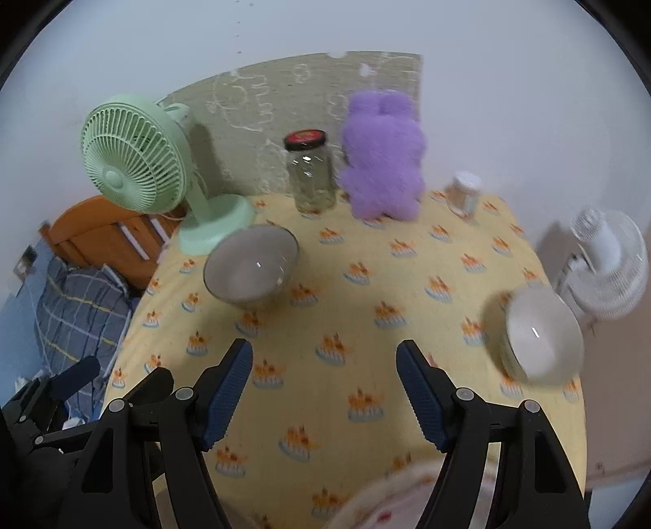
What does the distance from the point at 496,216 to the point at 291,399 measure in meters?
0.473

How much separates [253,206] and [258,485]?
0.464 m

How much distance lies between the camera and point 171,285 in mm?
376

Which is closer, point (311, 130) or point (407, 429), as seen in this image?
point (407, 429)

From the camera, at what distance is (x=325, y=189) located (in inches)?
16.07

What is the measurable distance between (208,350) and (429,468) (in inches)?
11.77

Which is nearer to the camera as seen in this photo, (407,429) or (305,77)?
(407,429)

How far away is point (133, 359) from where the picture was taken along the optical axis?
11.47 inches

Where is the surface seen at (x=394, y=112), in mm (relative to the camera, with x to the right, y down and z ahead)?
(112, -265, 324)

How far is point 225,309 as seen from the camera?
33.6 cm

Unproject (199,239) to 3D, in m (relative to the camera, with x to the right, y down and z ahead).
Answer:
(-0.229, -0.073, 0.418)

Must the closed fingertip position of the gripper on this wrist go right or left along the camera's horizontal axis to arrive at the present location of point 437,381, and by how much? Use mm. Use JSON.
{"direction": "right", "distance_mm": 40}

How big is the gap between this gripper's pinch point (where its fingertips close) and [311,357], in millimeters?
162

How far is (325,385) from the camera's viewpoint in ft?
0.846

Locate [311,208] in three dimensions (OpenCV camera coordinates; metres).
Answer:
(-0.021, -0.124, 0.435)

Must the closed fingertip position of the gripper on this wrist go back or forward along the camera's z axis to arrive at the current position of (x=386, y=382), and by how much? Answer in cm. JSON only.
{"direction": "forward", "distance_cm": 12.2}

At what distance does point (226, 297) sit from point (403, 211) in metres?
0.297

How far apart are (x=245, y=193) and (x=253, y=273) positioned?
0.888 ft

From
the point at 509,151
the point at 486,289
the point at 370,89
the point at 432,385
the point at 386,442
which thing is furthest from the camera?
the point at 509,151

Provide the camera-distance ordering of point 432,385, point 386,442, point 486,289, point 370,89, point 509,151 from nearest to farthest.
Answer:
point 432,385 → point 386,442 → point 486,289 → point 370,89 → point 509,151

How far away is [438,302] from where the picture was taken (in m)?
0.304

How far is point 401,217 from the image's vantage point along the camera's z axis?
399 millimetres

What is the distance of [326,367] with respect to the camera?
271mm

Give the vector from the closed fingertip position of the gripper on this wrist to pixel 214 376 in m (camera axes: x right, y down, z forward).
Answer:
(-0.042, 0.000, -0.046)

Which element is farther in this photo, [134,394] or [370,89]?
[370,89]

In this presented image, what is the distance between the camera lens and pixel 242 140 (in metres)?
0.420

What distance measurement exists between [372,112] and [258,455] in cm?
49.0
